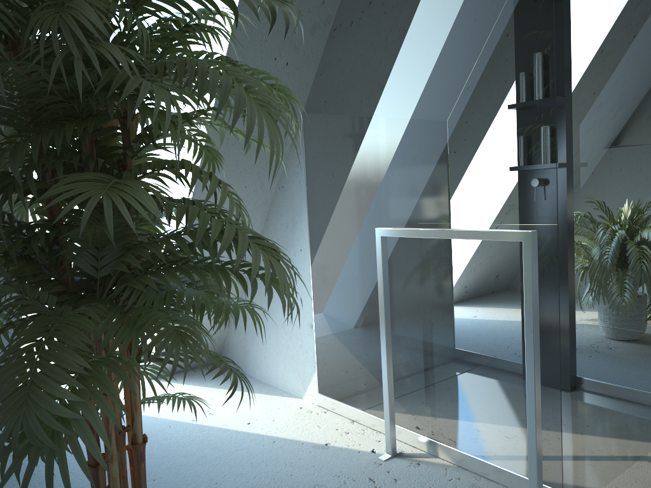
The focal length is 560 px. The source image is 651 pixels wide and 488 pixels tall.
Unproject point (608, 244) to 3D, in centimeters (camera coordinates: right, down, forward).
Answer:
(127, 0, 252)

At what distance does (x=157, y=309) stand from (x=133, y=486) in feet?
1.73

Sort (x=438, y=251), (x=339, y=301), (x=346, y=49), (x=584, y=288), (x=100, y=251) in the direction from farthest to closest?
(x=584, y=288) → (x=339, y=301) → (x=346, y=49) → (x=438, y=251) → (x=100, y=251)

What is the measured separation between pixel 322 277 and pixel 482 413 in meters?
0.94

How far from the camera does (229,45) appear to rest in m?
2.14

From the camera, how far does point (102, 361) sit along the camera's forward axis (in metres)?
0.93

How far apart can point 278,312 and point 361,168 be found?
3.15ft

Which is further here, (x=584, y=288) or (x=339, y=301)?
(x=584, y=288)

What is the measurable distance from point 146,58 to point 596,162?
2073 millimetres

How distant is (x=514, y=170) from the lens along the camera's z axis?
1.72 meters

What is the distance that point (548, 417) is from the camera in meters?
1.72

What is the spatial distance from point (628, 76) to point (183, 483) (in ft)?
7.89

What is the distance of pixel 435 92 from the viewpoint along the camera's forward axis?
194cm

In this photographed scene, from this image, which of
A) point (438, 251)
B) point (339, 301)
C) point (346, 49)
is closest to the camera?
point (438, 251)

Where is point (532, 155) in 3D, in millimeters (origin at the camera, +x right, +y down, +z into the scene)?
(614, -263, 1673)

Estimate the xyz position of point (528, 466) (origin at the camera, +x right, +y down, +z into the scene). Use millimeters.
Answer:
(591, 648, 1639)

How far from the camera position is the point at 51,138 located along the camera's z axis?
112 cm

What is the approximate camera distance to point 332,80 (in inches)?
92.7

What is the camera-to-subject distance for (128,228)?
104cm

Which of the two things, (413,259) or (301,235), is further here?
(301,235)

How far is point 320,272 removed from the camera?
8.38ft

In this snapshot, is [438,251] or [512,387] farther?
[438,251]

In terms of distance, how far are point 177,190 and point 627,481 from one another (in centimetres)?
212
